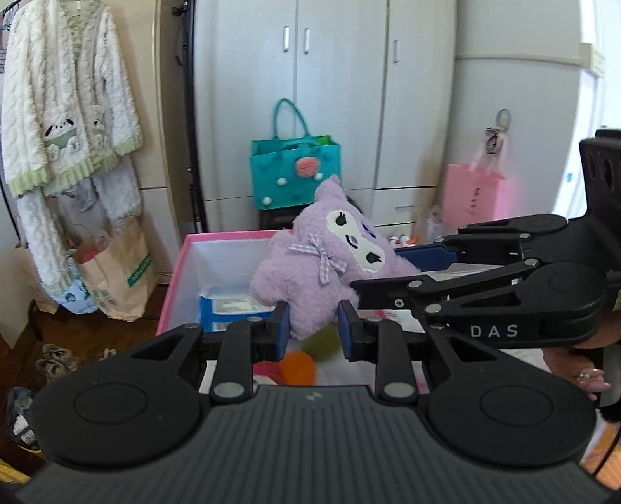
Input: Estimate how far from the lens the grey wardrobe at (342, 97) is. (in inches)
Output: ~38.7 in
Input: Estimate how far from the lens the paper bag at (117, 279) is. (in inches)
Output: ~33.8 in
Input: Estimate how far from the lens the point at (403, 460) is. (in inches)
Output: ~1.5 in
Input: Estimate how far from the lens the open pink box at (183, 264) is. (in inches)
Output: ~12.3 in
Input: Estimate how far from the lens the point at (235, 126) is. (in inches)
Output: ~37.2 in
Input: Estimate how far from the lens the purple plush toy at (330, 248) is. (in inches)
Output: ~6.6 in
